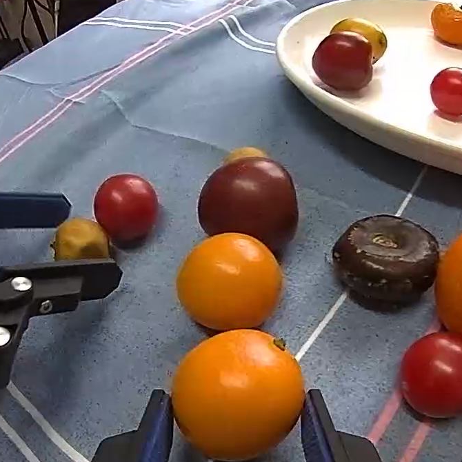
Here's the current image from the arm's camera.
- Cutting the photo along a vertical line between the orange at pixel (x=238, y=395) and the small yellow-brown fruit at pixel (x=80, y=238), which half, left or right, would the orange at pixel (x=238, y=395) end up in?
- Right
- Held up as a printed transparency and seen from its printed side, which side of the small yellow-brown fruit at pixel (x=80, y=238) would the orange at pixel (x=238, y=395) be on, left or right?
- Right
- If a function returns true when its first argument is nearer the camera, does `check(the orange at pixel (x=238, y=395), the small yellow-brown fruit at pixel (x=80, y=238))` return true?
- Yes
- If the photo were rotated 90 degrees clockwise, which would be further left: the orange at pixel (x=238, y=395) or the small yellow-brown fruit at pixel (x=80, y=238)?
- The orange
